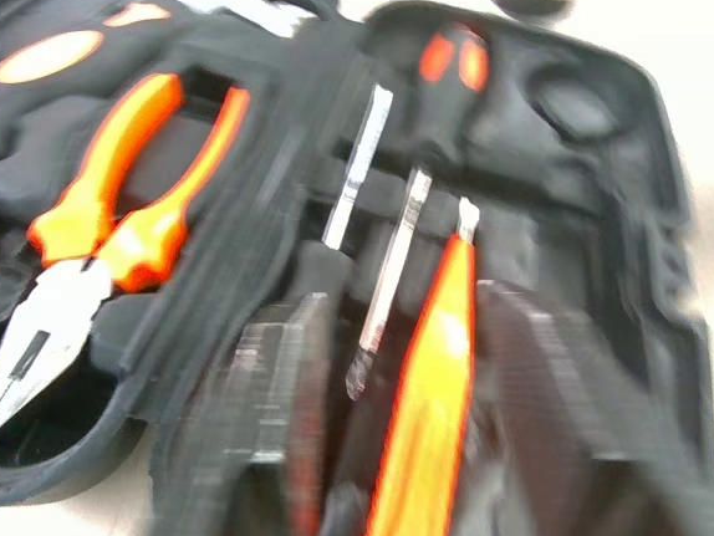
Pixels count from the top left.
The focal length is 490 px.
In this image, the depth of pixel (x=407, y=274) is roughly 16.3 cm.
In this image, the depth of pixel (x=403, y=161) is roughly 19.2 cm.
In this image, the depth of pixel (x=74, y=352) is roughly 13.1 cm.
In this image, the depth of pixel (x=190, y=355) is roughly 13.0 cm.
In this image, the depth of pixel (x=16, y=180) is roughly 16.2 cm.
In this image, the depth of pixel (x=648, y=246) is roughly 17.4 cm.
